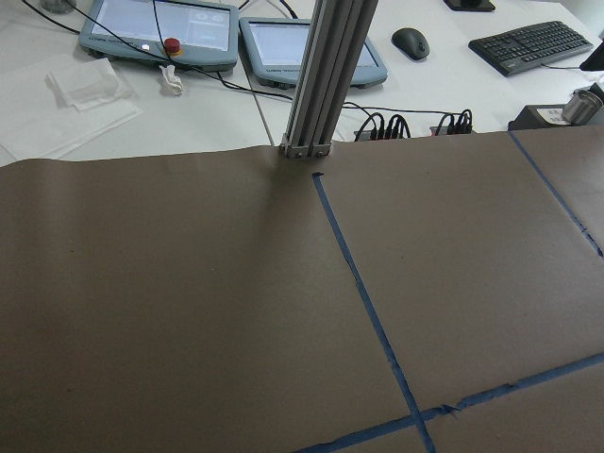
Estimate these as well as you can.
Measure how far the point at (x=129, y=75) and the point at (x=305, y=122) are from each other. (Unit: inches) The distance is about 17.2 in.
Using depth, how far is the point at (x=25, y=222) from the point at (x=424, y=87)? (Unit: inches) Close to 33.4 in.
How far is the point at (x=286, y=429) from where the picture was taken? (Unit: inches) Roughly 16.6 in.
